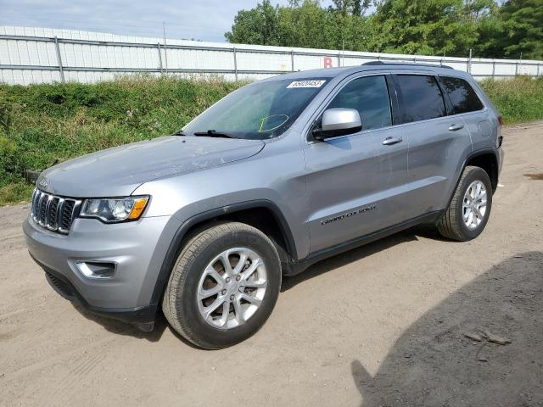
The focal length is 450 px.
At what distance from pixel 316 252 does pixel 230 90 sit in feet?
47.3

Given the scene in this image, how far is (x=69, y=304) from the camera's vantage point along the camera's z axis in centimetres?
359

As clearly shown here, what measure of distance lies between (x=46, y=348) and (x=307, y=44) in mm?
52372

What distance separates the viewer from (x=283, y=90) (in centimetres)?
376

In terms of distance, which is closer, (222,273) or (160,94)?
(222,273)

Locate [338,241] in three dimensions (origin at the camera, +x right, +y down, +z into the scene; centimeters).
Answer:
(52, 29, 348)

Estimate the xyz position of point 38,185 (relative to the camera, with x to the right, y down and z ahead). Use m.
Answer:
(-1.62, -0.13, 3.11)

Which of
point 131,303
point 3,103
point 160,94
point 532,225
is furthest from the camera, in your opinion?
point 160,94

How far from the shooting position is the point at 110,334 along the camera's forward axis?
3154 mm

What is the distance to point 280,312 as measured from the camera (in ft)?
11.1

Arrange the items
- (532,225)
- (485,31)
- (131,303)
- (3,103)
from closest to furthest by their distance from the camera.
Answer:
(131,303) < (532,225) < (3,103) < (485,31)

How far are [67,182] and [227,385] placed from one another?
1560mm

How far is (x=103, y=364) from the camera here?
2818 millimetres

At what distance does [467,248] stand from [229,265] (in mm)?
2875

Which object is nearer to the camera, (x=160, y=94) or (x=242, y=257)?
(x=242, y=257)

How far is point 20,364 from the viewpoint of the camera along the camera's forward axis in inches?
112

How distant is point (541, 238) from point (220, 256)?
373cm

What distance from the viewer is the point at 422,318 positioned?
3.21m

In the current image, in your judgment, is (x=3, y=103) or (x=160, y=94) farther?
(x=160, y=94)

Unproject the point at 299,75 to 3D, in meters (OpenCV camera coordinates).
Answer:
(0.25, -1.12, 3.94)

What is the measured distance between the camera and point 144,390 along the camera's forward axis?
256 cm

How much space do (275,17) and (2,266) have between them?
56.3 meters

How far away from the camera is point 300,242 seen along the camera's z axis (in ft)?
10.5
